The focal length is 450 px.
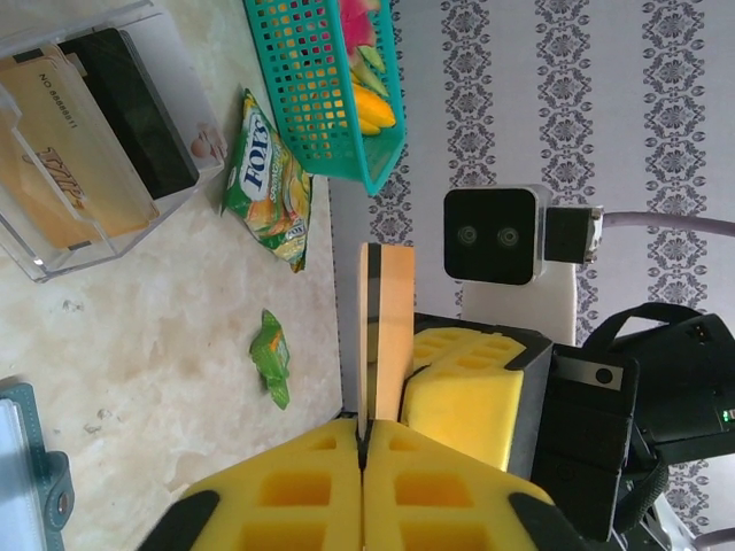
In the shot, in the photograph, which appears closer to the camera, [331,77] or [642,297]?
[331,77]

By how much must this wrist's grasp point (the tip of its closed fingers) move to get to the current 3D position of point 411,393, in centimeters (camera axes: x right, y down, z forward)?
(1.3, -0.3, 3.1)

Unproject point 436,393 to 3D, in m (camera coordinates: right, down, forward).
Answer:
(0.021, 0.032, 0.126)

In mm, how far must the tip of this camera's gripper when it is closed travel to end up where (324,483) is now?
25

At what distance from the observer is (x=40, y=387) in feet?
0.798

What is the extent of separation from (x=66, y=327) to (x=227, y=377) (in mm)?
171

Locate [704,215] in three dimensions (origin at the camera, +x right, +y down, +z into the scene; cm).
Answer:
(46.6, -8.7, 60.3)

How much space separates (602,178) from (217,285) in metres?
0.550

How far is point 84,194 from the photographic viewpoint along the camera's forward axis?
0.757 feet

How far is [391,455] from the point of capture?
0.243 feet

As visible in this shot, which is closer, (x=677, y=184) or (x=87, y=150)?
(x=87, y=150)

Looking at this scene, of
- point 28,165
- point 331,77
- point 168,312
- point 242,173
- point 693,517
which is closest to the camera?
point 28,165

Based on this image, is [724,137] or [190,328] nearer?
[190,328]

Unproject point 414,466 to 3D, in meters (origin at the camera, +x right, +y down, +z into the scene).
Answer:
(0.009, 0.030, 0.071)

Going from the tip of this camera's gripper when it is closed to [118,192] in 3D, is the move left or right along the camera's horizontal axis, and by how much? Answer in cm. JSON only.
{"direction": "left", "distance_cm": 12.7}

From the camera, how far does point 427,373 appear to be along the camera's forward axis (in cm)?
13.1

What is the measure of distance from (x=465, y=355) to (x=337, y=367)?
21.36 inches

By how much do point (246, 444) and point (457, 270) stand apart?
0.319 m

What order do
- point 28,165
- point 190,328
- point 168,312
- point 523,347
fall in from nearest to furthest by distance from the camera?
point 523,347 → point 28,165 → point 168,312 → point 190,328

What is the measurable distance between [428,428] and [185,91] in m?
0.243

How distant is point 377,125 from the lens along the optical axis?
0.648 metres

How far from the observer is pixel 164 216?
0.275 m

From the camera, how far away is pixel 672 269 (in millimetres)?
614

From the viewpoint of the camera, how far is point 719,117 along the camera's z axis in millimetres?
590

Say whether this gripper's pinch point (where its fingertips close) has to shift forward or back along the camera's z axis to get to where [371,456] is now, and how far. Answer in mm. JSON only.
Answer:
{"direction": "back", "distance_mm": 20}

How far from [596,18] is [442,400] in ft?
2.339

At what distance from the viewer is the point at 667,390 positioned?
0.214 metres
